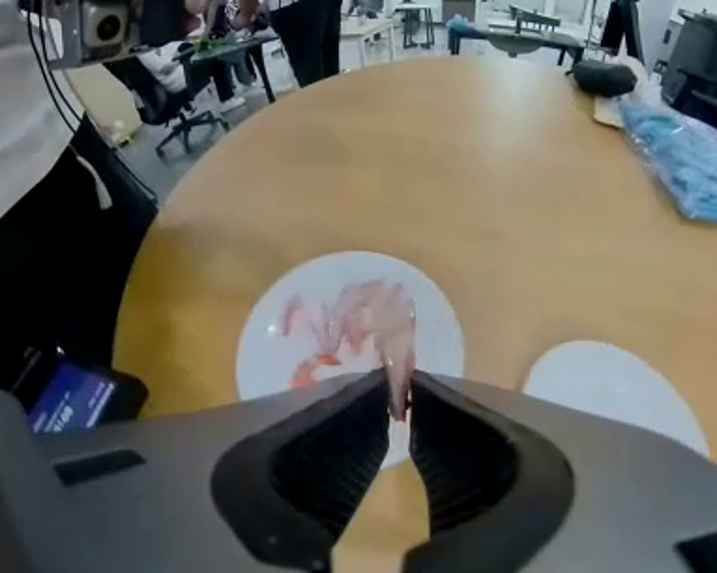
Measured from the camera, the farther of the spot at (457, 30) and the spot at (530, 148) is the spot at (457, 30).
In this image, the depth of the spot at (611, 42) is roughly 127.0 centimeters.
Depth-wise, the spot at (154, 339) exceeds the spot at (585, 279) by 4.7 centimeters.
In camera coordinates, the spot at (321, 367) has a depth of 19.3 centimeters.
